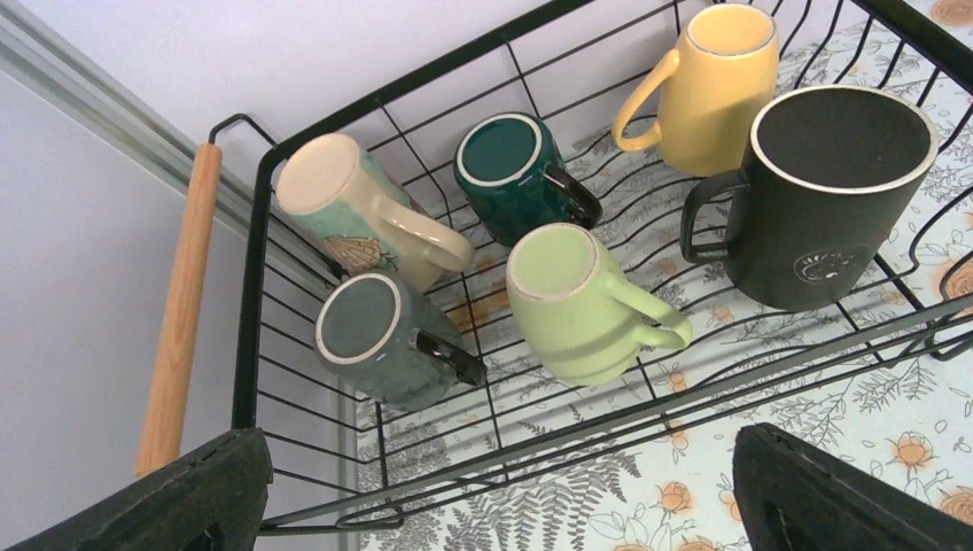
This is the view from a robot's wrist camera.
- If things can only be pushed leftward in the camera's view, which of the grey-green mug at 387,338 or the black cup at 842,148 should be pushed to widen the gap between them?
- the grey-green mug
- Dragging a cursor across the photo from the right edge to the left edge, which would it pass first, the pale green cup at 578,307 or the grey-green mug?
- the pale green cup
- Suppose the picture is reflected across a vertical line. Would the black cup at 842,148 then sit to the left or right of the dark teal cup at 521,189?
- left
